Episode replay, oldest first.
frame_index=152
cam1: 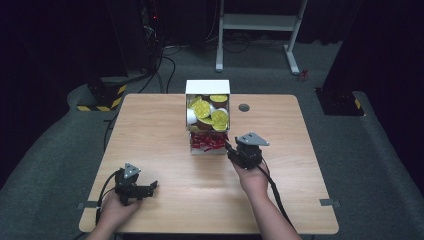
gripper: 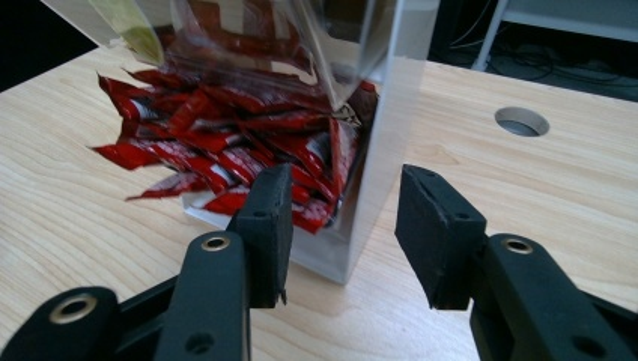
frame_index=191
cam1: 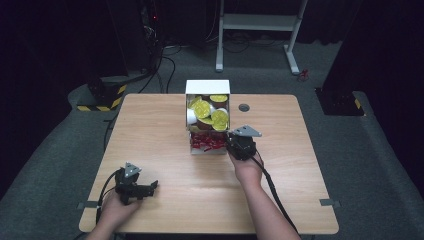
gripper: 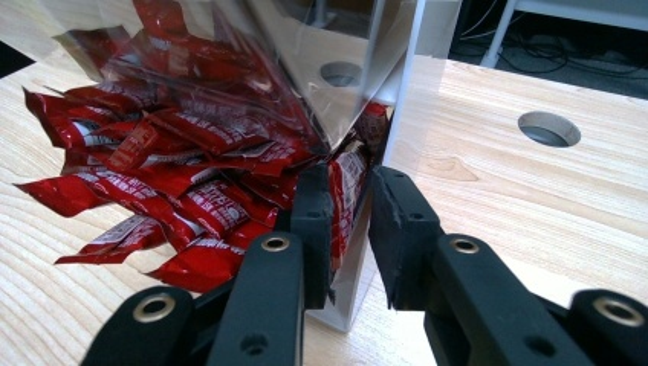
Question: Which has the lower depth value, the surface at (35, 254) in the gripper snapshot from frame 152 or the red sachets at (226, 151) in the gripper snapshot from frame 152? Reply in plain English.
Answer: Should be the red sachets at (226, 151) in the gripper snapshot from frame 152.

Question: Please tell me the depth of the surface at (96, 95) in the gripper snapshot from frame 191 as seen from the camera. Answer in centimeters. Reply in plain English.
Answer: I'd say 10.8 cm.

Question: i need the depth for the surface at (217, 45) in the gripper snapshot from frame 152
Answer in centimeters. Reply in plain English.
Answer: Roughly 11.3 cm from the viewpoint.

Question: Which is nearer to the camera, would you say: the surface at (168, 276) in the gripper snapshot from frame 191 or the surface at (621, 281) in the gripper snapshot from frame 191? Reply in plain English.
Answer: The surface at (168, 276) in the gripper snapshot from frame 191 is in front.

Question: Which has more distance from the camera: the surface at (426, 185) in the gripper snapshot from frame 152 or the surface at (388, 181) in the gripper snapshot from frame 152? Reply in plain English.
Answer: The surface at (388, 181) in the gripper snapshot from frame 152 is more distant.

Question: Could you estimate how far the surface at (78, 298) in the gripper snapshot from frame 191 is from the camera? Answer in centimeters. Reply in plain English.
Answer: That's 19.9 cm.

